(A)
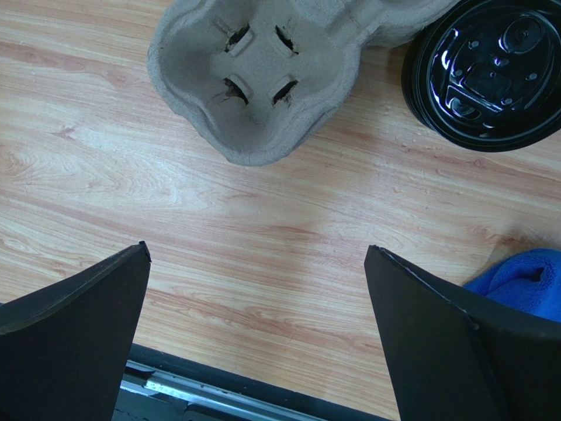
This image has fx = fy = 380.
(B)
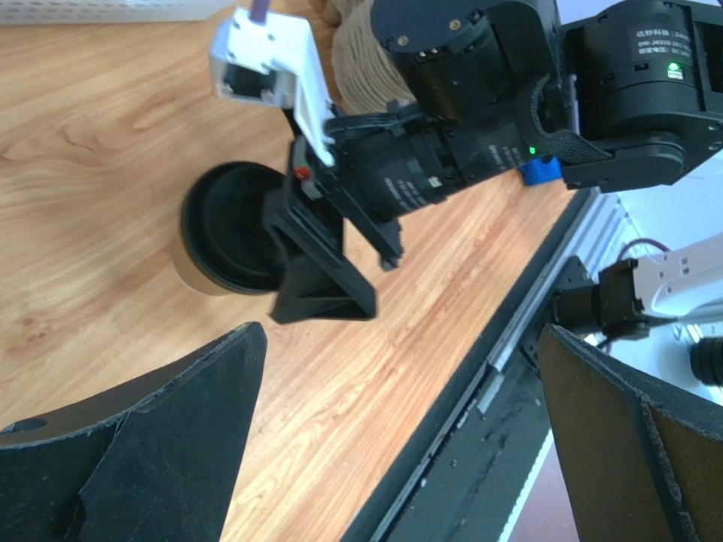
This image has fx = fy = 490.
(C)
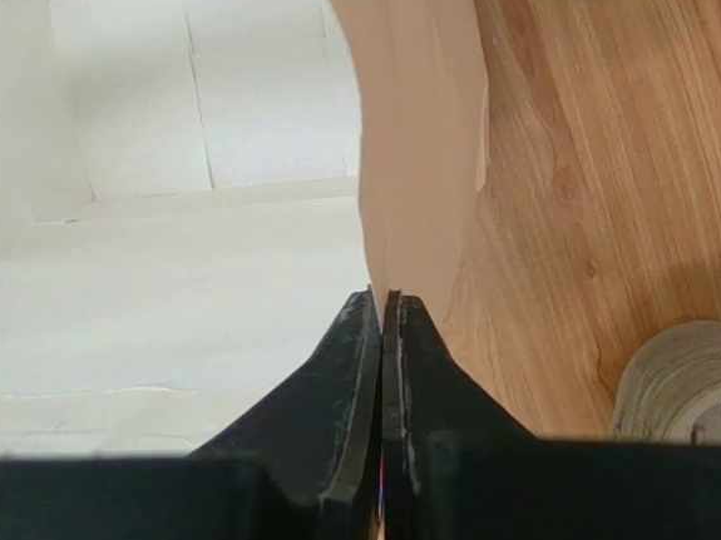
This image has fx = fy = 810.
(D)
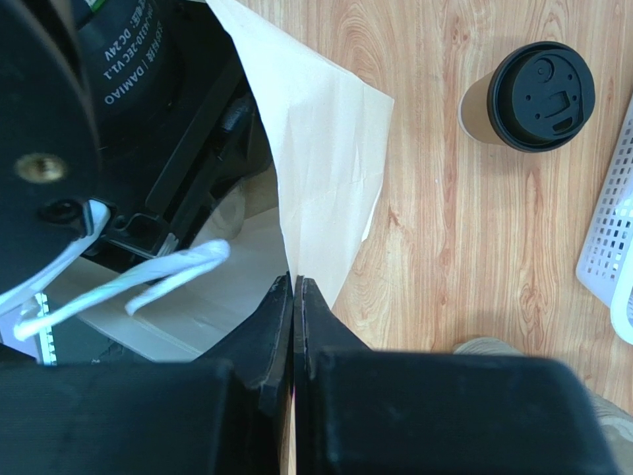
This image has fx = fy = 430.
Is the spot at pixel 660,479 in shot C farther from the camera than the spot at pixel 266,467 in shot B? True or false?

False.

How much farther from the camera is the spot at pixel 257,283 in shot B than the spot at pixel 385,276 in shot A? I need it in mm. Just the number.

184

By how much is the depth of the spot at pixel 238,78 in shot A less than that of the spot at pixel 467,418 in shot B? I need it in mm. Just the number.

269

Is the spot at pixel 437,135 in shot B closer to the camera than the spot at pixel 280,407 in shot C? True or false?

False.

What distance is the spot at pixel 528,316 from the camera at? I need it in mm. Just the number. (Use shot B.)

602

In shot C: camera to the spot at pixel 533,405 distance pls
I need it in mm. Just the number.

459

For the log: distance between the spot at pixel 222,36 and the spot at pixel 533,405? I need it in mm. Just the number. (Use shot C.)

260

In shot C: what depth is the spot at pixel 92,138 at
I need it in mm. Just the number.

396

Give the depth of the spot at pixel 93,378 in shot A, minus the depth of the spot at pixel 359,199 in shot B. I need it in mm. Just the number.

-177

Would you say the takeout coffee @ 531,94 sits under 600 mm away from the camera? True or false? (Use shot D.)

True.

